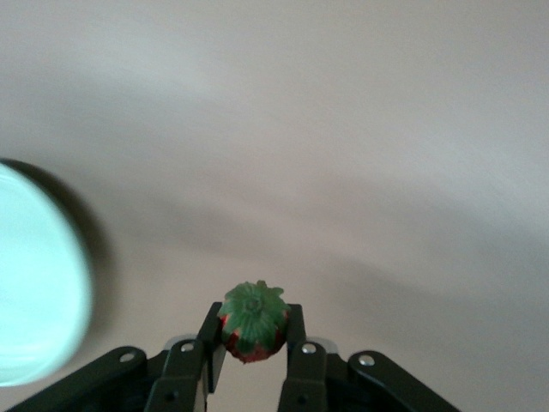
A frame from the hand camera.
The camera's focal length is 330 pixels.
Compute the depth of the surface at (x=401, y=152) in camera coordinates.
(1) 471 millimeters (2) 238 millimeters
2
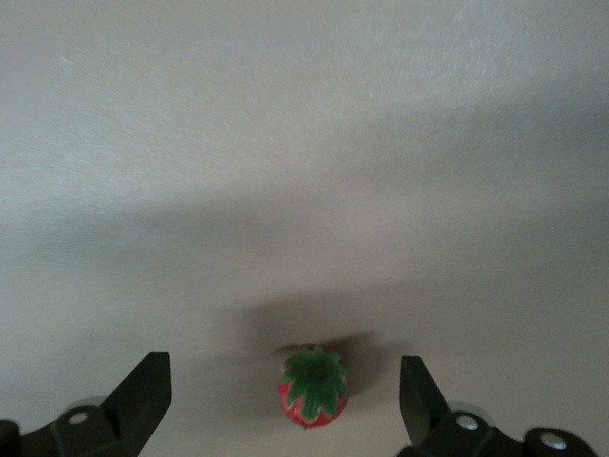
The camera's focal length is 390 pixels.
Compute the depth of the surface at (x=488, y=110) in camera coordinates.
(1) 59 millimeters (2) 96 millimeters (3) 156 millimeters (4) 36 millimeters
3
